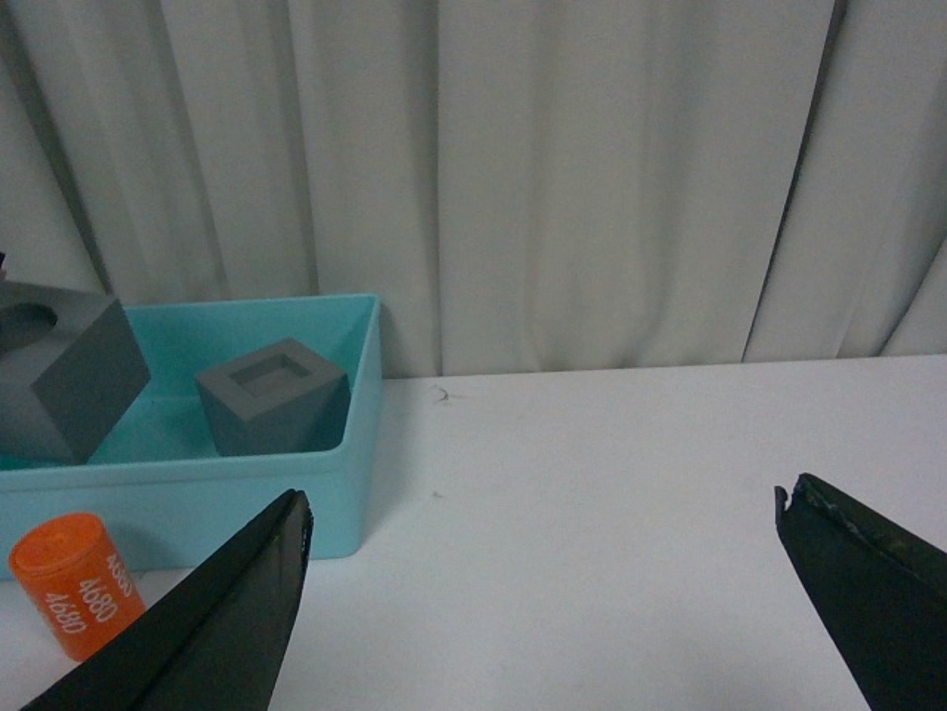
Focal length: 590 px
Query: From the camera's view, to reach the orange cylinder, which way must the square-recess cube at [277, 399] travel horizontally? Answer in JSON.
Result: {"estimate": "left"}
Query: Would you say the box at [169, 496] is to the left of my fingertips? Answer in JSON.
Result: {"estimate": true}
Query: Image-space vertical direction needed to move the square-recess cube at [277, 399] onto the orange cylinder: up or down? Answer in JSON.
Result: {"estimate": "down"}
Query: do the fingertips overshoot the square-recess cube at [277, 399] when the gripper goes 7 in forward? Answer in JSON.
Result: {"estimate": false}
